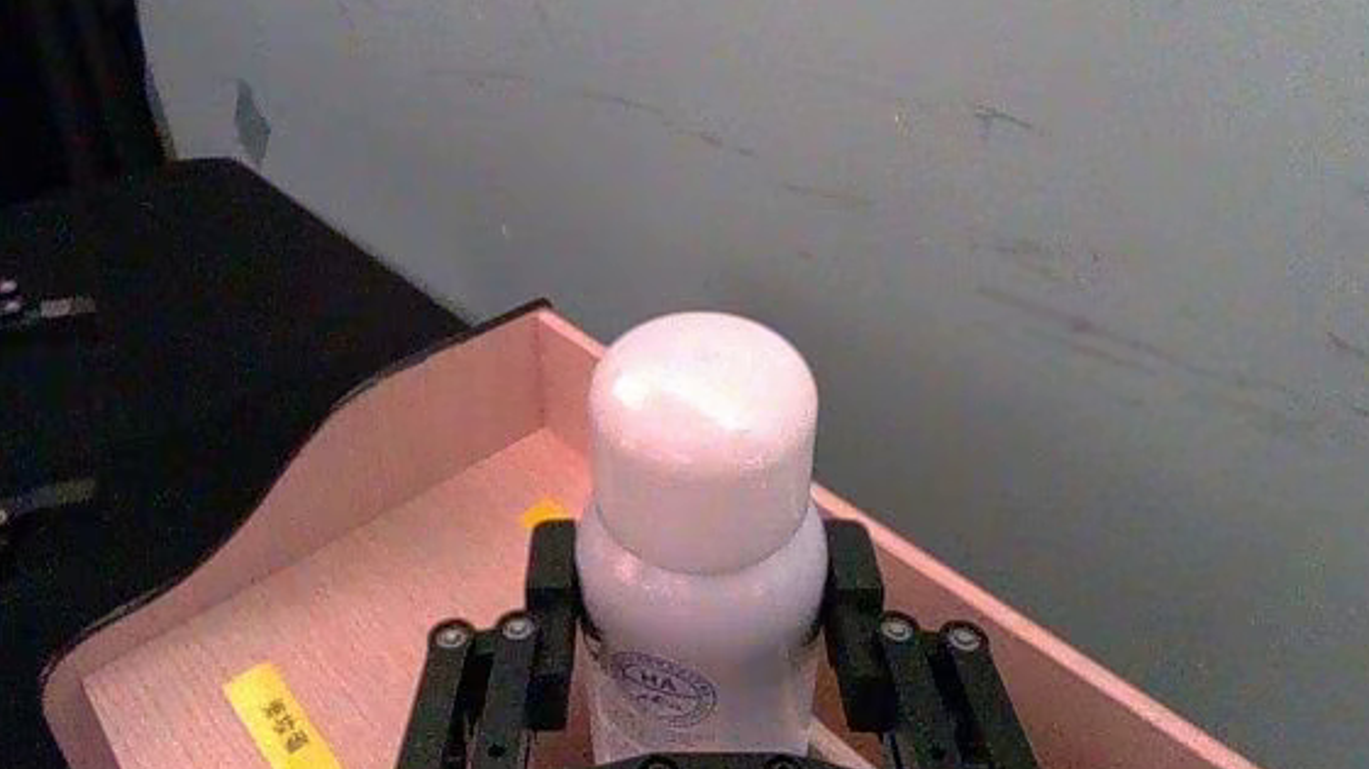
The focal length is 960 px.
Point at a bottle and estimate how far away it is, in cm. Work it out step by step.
Position in the image: (701, 557)
Endpoints: (576, 539), (824, 530)
Apparent size = sqrt((824 - 576)^2 + (539 - 530)^2) = 248 px
True size: about 3.8 cm
Distance from the camera = focal length * true size / apparent size = 960 * 3.8 / 248 = 14.7 cm
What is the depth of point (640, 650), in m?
0.143
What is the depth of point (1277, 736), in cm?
30.2
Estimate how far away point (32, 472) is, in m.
0.481
